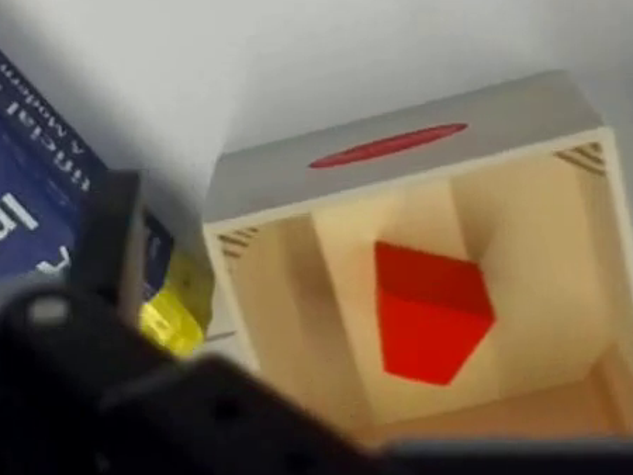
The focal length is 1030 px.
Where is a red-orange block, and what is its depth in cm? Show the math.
Pixel: (432, 309)
Edges: (433, 253), (437, 385)
Span in pixels = √((437 - 433)² + (385 - 253)²) = 132 px
Physical span ≈ 4.8 cm
Depth = focal length × physical span / span in pixels = 1030 × 4.8 / 132 = 37.5 cm
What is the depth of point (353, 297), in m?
0.404
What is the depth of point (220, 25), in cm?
37.8
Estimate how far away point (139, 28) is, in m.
0.380
